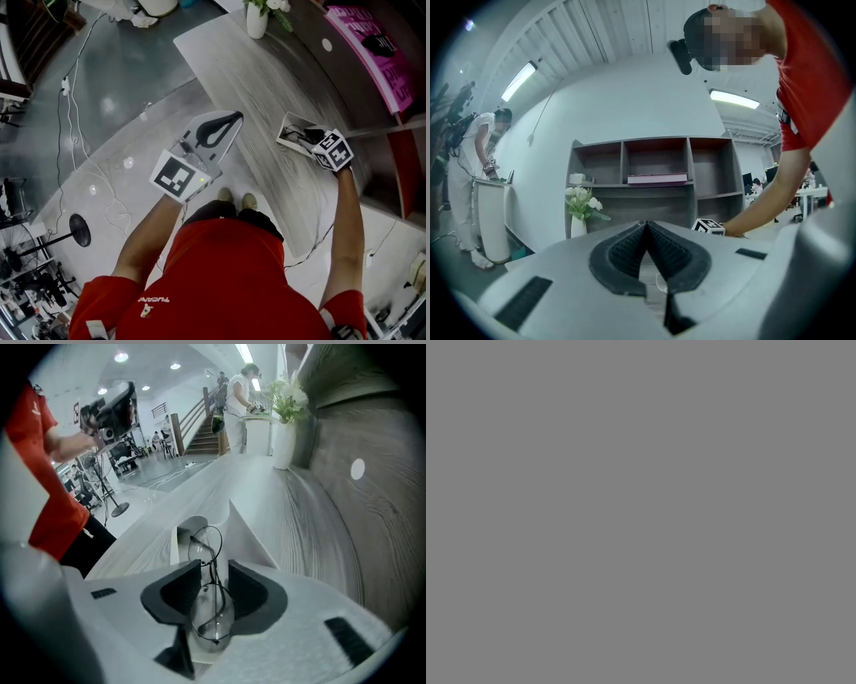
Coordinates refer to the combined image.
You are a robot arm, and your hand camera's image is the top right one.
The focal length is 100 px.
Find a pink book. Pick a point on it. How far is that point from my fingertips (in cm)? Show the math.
Where the fingertips would meet: at (650, 215), depth ≈ 11.0 cm
Pink book: at (656, 179), depth ≈ 38.8 cm
Ahead = object depth - fingertip depth = 38.8 - 11.0 = 27.8 cm
Right of the fingertips ≈ 4.3 cm
Down from the fingertips ≈ -1.7 cm
Straight-line distance = √(ahead² + right² + down²) = √(27.8² + 4.3² + (-1.7)²) = 28.2 cm
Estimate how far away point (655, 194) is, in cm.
51.4
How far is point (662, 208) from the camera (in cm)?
50.1
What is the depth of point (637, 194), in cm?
52.7
